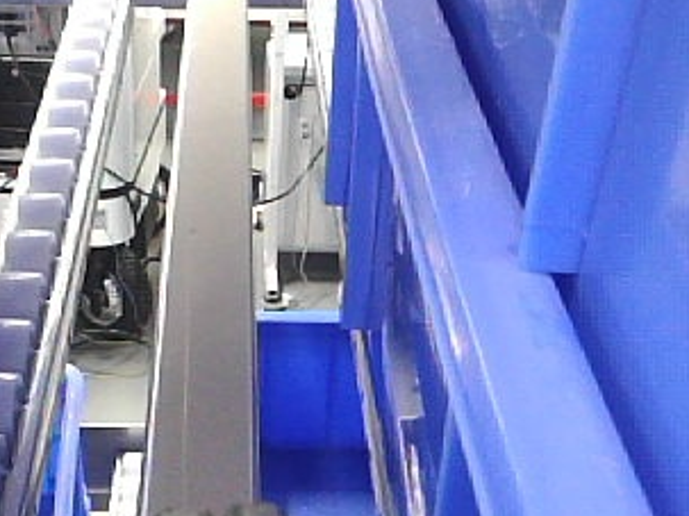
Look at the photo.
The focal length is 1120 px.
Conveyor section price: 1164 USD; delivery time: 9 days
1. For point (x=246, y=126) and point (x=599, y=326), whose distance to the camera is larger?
point (x=246, y=126)
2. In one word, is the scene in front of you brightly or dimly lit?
Brightly
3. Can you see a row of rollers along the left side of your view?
Yes, there is.
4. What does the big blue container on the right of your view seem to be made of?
Plastic, it seems
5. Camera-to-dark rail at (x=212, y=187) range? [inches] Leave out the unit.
20.9
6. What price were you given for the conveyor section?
1164 USD
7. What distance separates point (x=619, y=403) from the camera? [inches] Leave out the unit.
6.8
